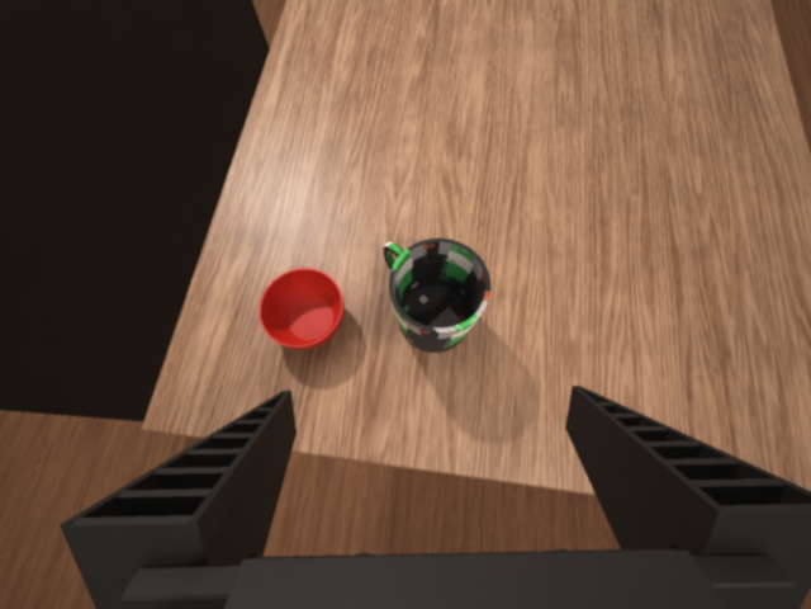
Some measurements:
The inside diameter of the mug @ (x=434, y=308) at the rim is 9.0 cm.
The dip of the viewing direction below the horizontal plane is 70°.
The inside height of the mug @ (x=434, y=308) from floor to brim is 10.3 cm.
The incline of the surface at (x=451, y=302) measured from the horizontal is 1°.
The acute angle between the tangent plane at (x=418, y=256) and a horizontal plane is 88°.
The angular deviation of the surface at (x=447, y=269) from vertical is 3°.
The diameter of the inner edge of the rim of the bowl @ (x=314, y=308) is 9.1 cm.
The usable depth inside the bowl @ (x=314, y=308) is 4.3 cm.
